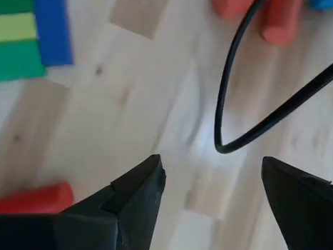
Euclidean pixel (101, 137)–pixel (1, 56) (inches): 4.1
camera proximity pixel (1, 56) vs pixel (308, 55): pixel (1, 56)
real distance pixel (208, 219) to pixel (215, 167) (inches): 2.0
